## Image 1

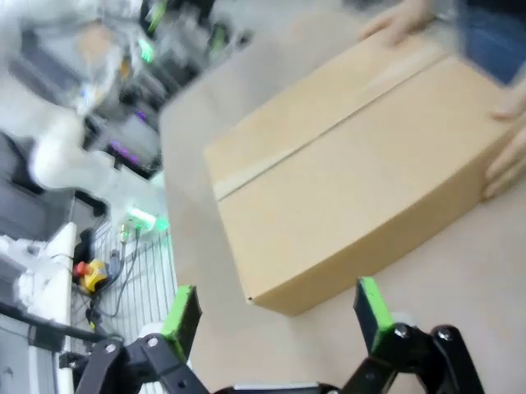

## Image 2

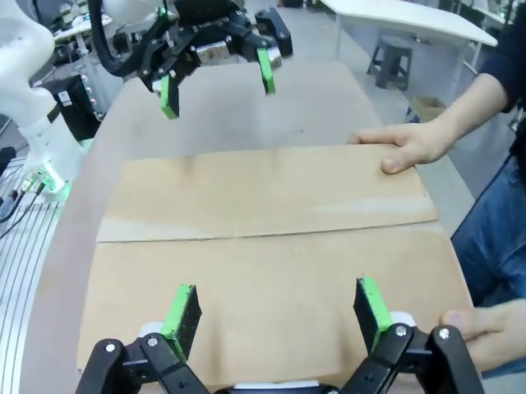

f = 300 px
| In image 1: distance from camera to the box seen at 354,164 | 284 mm |
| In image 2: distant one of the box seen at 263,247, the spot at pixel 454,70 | the spot at pixel 454,70 |
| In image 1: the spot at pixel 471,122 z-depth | 231 mm |
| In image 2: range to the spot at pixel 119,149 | 512 mm |
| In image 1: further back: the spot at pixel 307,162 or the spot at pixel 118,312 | the spot at pixel 118,312 |
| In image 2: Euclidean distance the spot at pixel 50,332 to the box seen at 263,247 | 311 mm |
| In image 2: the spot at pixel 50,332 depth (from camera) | 294 mm |
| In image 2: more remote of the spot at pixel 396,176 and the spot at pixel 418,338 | the spot at pixel 396,176 |
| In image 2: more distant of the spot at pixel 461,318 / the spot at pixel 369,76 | the spot at pixel 369,76 |
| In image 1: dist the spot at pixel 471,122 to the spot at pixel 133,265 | 809 mm |
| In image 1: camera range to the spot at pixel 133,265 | 760 mm |
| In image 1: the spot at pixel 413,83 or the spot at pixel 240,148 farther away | the spot at pixel 240,148 |
